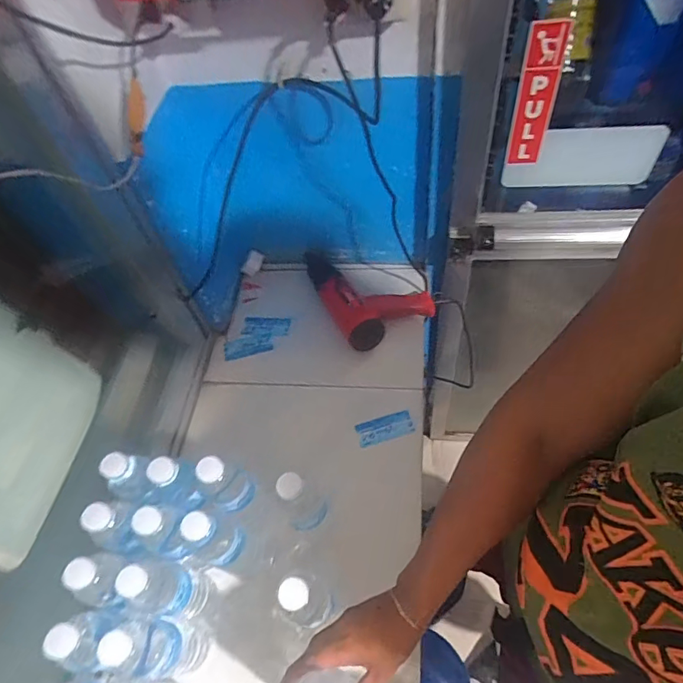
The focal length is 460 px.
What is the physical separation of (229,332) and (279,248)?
0.719 feet

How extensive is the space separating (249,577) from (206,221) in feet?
2.033

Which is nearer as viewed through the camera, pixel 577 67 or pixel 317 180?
pixel 317 180

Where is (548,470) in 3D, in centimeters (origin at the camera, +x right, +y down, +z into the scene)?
(20.4, 12.7, 44.0)

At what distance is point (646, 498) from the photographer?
0.274m

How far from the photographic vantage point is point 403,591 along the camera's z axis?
1.747ft

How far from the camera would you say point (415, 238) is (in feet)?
3.241

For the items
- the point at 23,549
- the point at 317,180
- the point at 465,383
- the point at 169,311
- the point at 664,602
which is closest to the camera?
the point at 664,602

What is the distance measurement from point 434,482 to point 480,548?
1.191 meters

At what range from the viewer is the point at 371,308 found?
893 mm

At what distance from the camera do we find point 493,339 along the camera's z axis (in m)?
2.199

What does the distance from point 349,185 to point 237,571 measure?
2.361 ft

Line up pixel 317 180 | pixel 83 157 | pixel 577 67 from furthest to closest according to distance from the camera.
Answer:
pixel 577 67
pixel 317 180
pixel 83 157

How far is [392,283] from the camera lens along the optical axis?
3.397ft

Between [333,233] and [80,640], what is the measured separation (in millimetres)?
806

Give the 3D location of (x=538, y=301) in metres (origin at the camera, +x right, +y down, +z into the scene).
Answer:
(0.877, -0.179, 2.012)

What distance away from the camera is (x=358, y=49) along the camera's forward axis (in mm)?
658

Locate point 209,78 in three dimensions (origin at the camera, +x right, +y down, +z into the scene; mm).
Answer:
(-220, -438, 790)

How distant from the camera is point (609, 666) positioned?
0.338 m

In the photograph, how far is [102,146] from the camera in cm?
62.1

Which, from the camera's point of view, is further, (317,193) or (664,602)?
(317,193)

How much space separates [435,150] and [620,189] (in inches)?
13.25

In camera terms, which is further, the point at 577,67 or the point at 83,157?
the point at 577,67
